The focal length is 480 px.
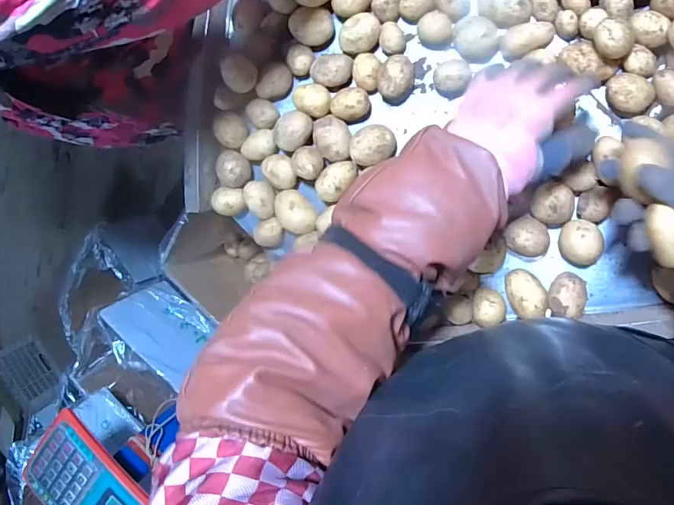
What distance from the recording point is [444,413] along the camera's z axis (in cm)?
23.8

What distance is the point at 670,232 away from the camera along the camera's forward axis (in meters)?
0.31

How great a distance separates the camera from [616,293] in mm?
482

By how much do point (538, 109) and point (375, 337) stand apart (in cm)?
22.6

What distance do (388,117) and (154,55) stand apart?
1.005 feet

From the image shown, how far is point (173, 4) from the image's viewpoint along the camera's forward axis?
322 millimetres

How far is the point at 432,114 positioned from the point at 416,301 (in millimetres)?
262

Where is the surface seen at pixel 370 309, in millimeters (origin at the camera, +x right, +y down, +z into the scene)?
(22, 37, 305)

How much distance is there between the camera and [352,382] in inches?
11.78

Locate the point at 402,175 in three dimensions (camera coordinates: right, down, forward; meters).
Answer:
(0.046, -0.055, 0.339)

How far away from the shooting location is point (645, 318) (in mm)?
438

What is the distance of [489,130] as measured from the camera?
365mm

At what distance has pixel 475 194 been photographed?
33.1 cm

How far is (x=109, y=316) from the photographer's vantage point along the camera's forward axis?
3.471 ft

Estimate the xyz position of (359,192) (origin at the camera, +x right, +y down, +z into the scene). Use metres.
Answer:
(0.016, -0.044, 0.349)
